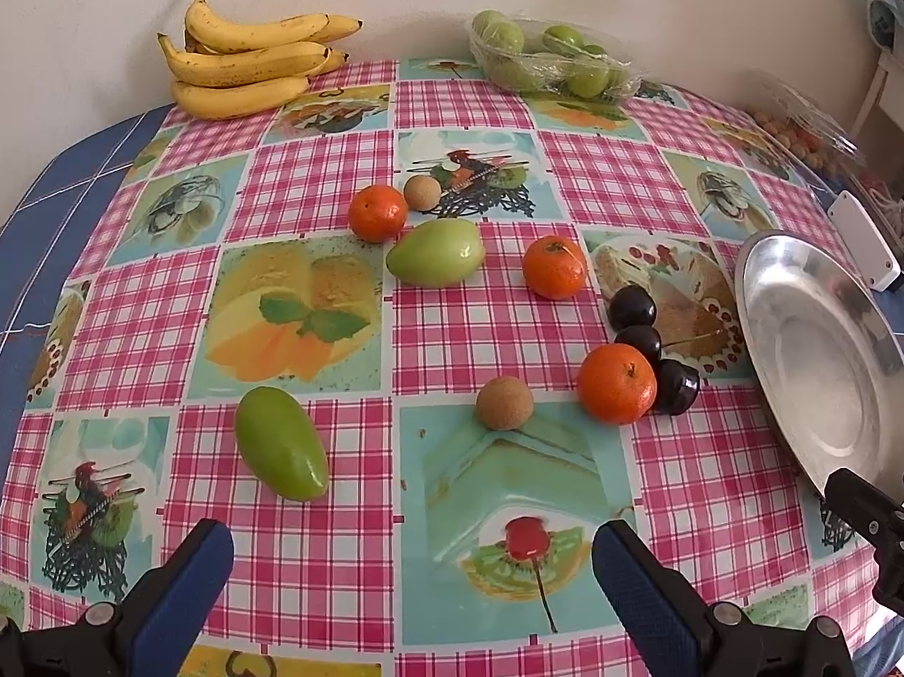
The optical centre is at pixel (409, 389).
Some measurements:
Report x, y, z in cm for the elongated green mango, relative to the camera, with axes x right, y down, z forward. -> -5.6, 1.8, 17.6
